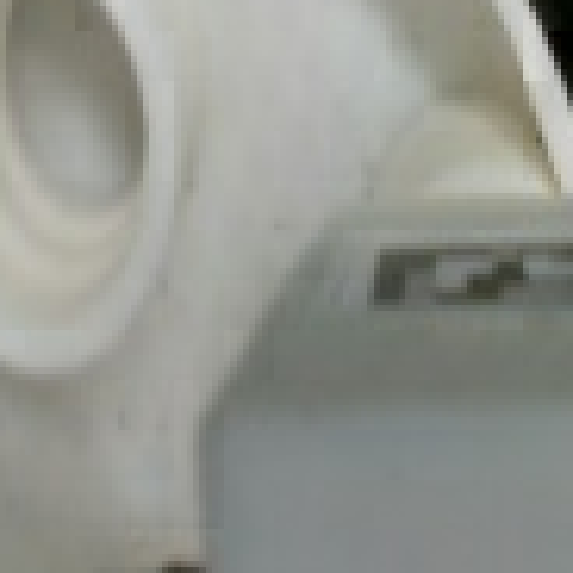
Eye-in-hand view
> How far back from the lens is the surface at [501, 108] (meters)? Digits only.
0.134
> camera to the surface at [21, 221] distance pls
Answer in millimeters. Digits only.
148
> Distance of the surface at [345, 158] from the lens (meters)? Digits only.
0.145
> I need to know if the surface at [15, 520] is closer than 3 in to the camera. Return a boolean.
false
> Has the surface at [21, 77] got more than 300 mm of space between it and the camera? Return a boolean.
false
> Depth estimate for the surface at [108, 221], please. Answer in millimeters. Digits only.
149
